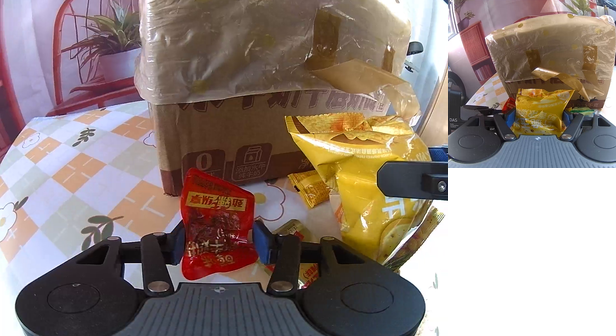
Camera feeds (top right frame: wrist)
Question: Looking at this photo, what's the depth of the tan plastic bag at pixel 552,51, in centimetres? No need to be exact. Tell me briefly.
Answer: Roughly 17 centimeters from the viewpoint.

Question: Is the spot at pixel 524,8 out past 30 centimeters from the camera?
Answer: Yes

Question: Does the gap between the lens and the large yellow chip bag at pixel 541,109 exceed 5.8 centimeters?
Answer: Yes

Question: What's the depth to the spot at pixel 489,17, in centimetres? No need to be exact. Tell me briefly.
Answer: About 50 centimeters.

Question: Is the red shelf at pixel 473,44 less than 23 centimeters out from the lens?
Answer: No

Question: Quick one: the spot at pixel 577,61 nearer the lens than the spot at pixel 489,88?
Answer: Yes

